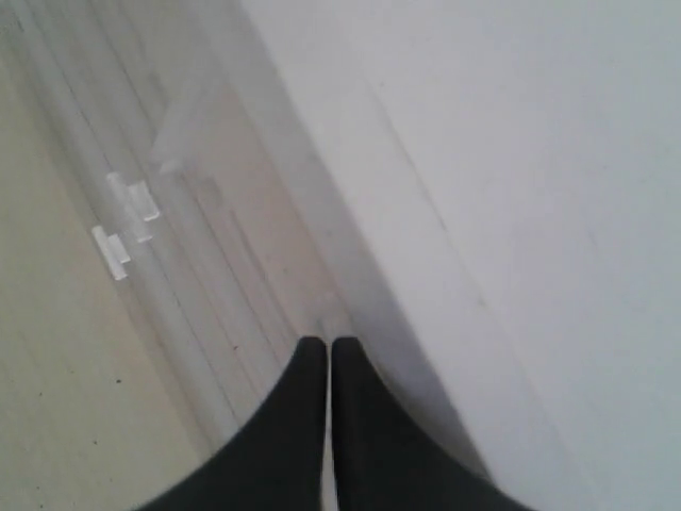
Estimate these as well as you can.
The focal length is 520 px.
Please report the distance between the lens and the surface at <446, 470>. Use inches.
2.7
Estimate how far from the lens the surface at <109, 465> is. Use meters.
0.272
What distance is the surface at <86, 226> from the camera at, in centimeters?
29.9
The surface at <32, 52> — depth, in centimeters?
30.8
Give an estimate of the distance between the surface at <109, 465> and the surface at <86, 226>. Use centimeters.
12.9
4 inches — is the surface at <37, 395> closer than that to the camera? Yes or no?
no
